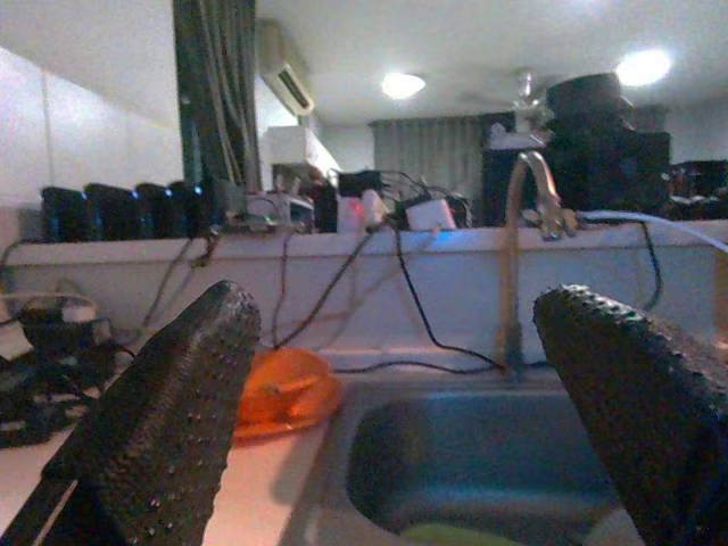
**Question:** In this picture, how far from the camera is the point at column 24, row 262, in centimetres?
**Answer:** 77.8 centimetres

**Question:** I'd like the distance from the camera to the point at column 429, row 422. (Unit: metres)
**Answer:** 0.650 metres

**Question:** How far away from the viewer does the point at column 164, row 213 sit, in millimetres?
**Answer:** 820 millimetres

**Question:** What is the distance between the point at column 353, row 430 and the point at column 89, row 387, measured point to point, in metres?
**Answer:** 0.435 metres

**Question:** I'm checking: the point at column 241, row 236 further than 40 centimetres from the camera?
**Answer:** yes

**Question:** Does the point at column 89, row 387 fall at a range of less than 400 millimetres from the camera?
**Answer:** no

